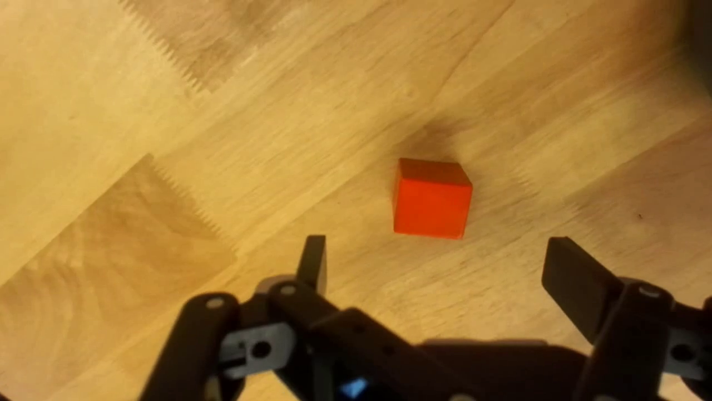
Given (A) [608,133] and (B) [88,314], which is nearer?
(A) [608,133]

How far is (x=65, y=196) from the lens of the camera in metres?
0.239

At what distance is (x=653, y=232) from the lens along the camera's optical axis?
8.72 inches

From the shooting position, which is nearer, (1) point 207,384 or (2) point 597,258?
(1) point 207,384

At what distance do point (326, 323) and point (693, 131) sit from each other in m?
0.212

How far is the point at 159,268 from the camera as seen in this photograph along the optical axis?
25.4cm

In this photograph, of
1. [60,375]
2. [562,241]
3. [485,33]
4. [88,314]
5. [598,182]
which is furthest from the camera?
[60,375]

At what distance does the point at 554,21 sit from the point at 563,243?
10.5 centimetres

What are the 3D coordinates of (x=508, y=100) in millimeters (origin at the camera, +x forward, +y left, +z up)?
(200, -74, 50)

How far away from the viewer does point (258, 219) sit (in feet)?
0.772

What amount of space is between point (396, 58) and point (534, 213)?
0.365 feet

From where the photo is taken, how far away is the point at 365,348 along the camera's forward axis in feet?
0.279

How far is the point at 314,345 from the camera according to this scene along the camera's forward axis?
0.095 metres

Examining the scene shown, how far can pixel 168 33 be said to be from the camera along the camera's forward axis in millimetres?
199

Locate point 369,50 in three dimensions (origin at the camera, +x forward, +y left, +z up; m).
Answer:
(0.196, -0.006, 0.073)

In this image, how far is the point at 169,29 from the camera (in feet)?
0.652

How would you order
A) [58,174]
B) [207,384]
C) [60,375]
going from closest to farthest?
[207,384] → [58,174] → [60,375]

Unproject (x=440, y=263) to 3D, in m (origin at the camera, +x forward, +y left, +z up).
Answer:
(0.238, -0.049, -0.035)

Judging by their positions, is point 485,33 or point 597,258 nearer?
point 485,33

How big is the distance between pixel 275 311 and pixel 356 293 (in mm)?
144

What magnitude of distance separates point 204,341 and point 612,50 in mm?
207

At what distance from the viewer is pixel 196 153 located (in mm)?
222

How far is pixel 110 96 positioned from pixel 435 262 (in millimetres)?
198
